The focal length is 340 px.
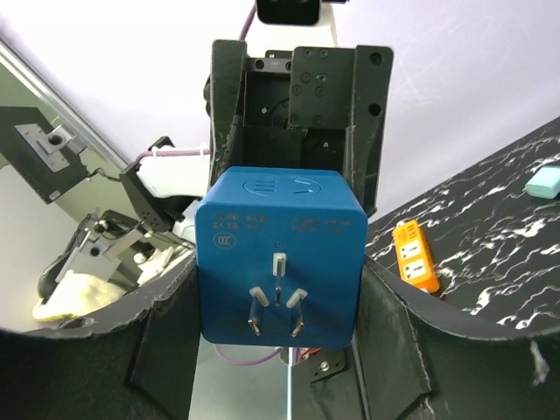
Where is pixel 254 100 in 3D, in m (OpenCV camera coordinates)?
(-0.020, -0.077, 0.233)

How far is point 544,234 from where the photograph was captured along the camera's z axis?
0.50 m

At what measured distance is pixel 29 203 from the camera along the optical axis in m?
2.18

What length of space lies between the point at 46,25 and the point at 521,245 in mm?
947

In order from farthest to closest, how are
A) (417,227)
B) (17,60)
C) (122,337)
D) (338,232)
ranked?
(17,60), (417,227), (338,232), (122,337)

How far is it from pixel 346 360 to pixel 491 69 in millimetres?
631

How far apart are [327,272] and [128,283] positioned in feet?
9.17

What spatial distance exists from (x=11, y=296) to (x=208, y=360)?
1.70 meters

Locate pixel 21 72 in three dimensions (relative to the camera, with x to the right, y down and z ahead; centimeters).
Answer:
(-54.1, -29.2, 69.9)

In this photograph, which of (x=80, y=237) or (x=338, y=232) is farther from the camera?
(x=80, y=237)

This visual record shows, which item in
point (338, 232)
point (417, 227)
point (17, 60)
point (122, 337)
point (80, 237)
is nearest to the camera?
point (122, 337)

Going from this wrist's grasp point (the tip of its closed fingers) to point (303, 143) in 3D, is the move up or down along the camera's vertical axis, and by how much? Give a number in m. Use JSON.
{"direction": "up", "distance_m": 0.066}

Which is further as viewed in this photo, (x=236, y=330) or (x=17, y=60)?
(x=17, y=60)

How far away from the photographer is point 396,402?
0.288 feet

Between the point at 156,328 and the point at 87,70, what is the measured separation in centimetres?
80.6

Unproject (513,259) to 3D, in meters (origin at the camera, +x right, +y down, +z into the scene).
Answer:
(0.341, 0.068, 0.503)

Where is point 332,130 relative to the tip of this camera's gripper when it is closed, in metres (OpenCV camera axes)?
(0.033, -0.073, 0.074)

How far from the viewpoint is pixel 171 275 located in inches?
4.42

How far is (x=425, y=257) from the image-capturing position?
571 millimetres

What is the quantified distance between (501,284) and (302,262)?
0.48 m

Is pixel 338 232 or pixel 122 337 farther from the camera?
pixel 338 232

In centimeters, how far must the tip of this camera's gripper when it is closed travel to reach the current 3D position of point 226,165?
6.0

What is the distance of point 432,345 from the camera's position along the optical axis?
0.07 meters

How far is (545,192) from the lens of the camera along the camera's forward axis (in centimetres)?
53.7

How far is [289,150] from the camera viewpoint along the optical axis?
0.23m

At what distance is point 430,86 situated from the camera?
27.69 inches

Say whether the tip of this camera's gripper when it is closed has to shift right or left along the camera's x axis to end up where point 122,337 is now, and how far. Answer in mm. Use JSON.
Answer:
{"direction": "left", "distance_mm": 31}
